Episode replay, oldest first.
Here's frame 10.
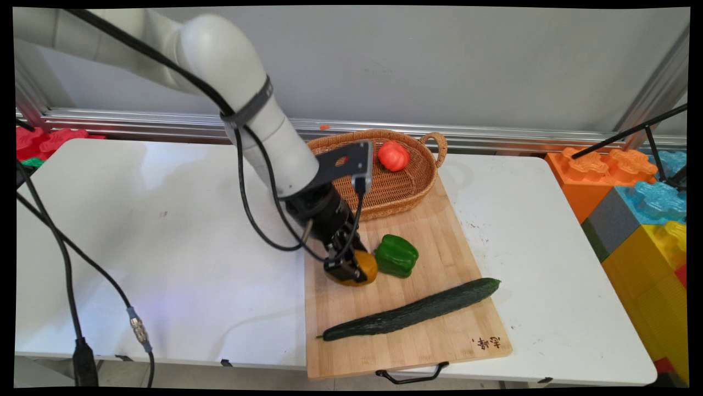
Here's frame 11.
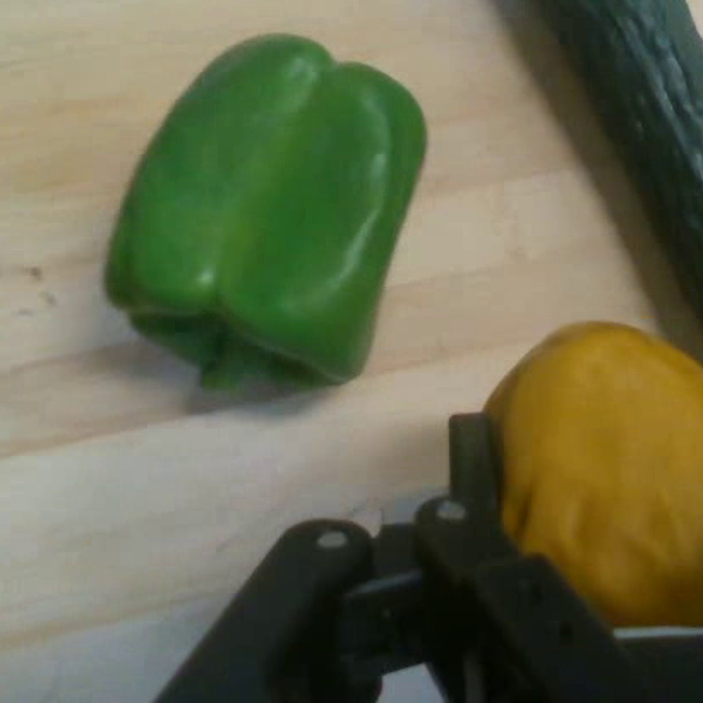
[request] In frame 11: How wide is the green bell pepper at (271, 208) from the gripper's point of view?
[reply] 62 mm, roughly.
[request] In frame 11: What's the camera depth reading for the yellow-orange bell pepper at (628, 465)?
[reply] 166 mm from the camera.
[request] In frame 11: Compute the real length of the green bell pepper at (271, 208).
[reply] I'd guess 89 mm.
